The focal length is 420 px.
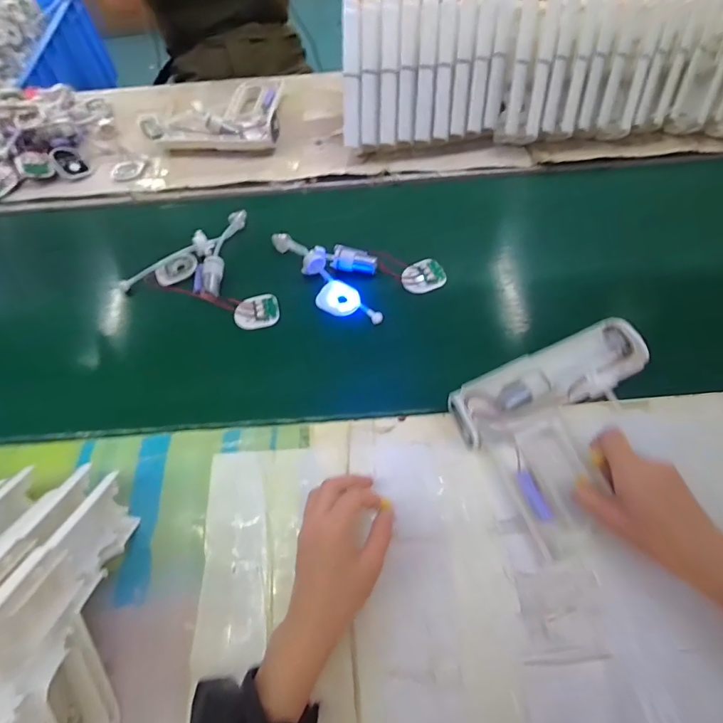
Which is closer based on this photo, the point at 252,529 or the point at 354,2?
the point at 252,529

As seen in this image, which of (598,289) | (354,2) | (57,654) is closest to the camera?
(57,654)

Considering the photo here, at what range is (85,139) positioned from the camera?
76.4 cm

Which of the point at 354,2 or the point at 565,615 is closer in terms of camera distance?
the point at 565,615

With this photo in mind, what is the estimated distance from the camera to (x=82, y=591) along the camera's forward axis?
1.132 ft

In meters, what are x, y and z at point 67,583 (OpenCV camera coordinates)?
(-0.244, 0.184, 0.346)

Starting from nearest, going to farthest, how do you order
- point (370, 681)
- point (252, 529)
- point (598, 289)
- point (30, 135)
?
point (370, 681) → point (252, 529) → point (30, 135) → point (598, 289)

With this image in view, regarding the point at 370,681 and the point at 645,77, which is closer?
the point at 370,681

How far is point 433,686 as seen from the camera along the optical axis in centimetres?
36.6

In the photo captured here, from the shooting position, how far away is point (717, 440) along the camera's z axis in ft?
1.463

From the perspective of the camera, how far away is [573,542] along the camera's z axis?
0.385 m

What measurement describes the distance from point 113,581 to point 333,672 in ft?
0.752

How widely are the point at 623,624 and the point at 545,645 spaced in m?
0.070

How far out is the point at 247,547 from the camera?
1.370ft

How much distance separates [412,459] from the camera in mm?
454

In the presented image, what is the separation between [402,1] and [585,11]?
0.290m

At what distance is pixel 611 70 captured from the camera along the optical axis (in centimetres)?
66.8

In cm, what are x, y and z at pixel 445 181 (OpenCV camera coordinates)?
(13.7, -29.1, 67.6)

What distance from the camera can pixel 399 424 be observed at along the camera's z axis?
472 mm

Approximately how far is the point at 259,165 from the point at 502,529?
69.6 cm

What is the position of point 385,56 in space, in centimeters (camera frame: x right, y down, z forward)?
(3.7, -47.6, 65.0)

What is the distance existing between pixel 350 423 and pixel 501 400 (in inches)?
6.58

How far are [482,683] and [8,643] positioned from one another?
0.371 metres
